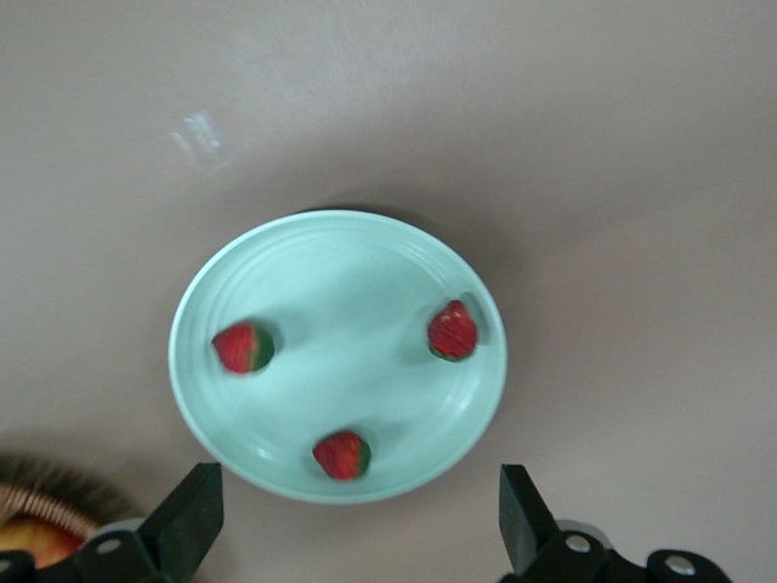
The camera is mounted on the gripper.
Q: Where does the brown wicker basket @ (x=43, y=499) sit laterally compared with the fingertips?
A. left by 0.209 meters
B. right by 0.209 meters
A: A.
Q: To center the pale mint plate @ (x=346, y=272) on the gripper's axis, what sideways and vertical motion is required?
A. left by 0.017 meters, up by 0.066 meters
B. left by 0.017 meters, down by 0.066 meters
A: A.
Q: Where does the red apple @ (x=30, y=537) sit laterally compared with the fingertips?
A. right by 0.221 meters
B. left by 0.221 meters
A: B.
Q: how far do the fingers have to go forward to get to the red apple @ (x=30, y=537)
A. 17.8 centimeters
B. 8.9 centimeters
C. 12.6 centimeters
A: C.
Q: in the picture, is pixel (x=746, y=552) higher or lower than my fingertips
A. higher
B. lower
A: B.
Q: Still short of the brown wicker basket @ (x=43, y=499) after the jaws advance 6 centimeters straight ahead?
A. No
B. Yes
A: B.
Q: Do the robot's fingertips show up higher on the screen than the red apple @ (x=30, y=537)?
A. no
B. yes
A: B.
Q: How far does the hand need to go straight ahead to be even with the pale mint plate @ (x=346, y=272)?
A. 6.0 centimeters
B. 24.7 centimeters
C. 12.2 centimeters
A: C.
